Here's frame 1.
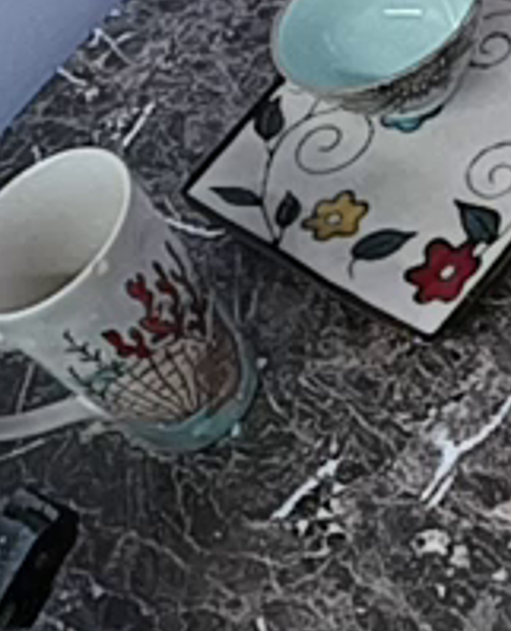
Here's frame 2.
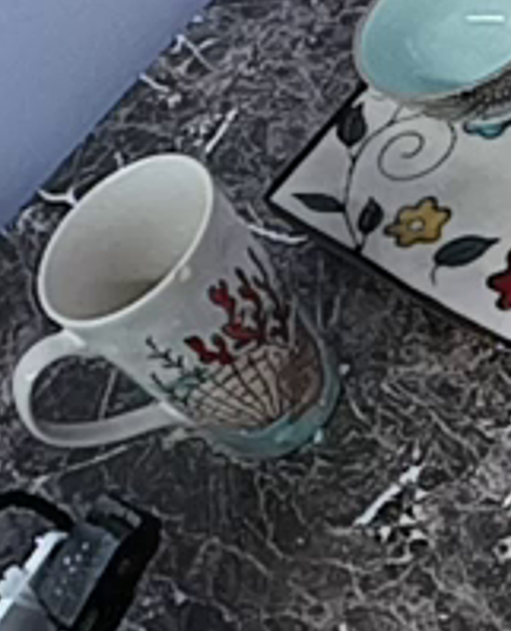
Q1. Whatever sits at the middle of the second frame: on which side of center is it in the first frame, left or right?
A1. left

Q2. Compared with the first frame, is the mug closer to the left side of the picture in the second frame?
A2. no

